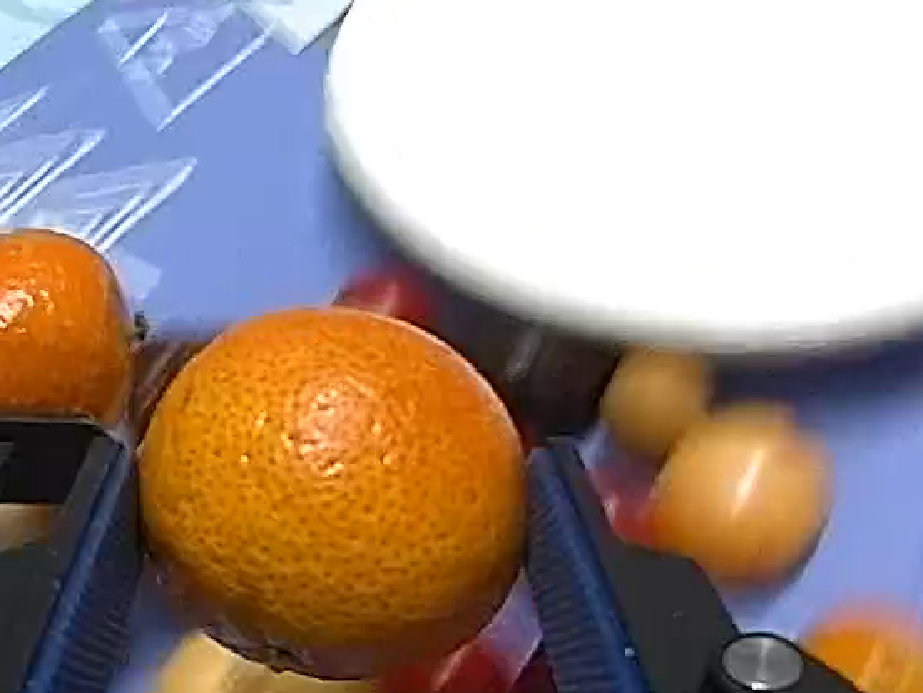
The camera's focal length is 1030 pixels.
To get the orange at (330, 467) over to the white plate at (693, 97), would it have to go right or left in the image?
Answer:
right
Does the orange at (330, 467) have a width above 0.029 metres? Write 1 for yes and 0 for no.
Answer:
1
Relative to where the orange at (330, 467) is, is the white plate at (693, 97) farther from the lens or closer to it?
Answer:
farther
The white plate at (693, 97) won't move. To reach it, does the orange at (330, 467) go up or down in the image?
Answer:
up
